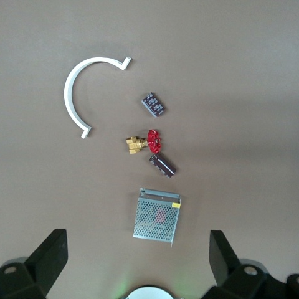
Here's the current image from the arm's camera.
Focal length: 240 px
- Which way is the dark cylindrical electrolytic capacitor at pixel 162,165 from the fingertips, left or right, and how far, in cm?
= right 3.1
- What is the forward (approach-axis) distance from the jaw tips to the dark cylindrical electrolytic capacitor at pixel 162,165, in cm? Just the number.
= 38.4
